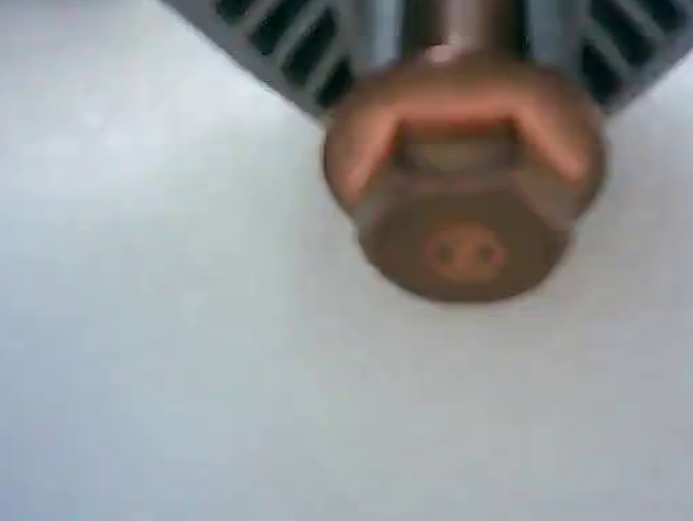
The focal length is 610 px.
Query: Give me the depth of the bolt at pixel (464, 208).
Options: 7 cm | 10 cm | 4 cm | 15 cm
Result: 7 cm
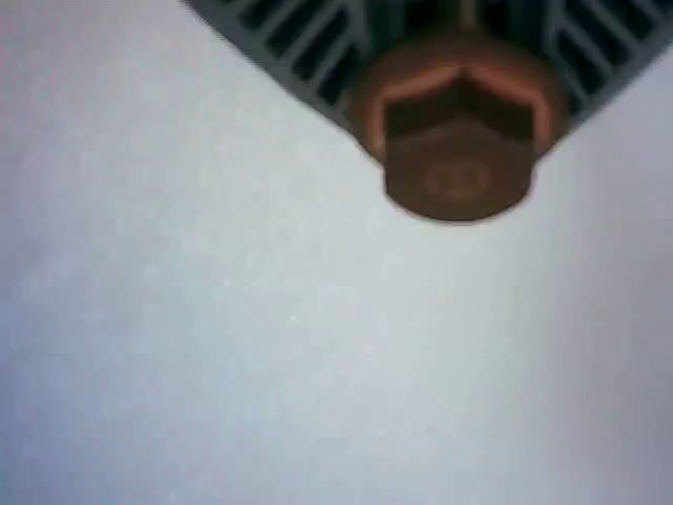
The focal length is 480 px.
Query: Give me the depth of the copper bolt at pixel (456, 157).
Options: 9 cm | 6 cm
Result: 6 cm
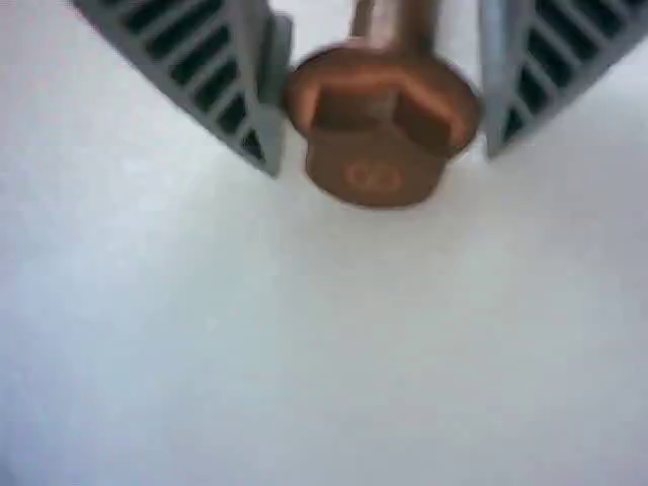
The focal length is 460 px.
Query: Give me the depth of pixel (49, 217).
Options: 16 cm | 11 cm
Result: 11 cm
